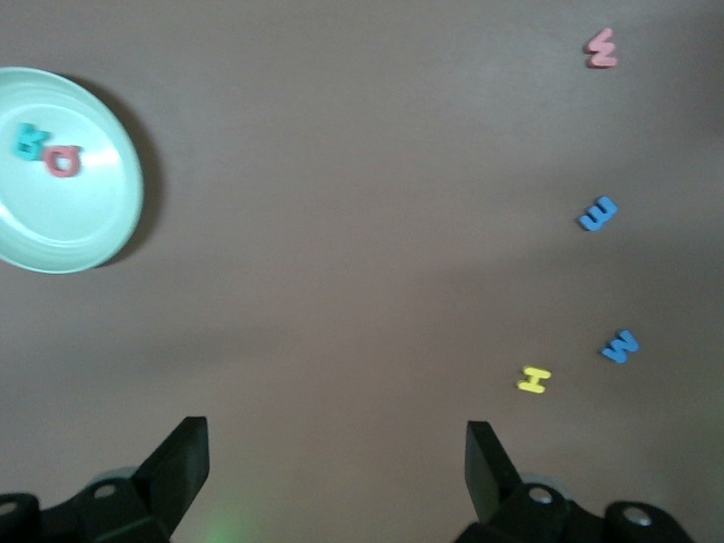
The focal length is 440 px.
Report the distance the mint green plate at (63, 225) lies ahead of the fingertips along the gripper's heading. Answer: 30.6 cm
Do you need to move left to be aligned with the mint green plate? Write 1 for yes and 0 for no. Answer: 1
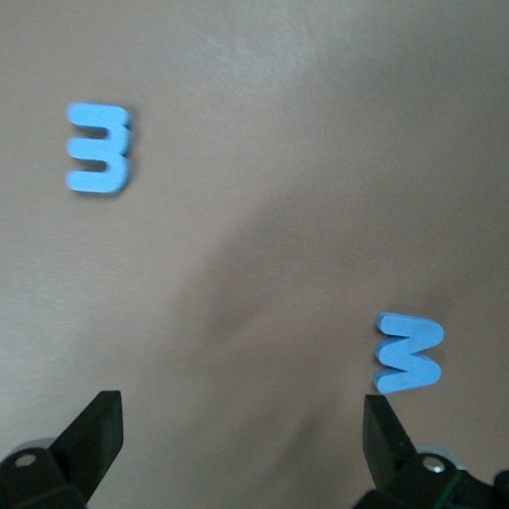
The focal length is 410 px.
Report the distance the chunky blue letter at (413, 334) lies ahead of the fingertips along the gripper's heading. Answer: 3.3 cm
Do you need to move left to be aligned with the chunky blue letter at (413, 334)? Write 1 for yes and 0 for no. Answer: 0
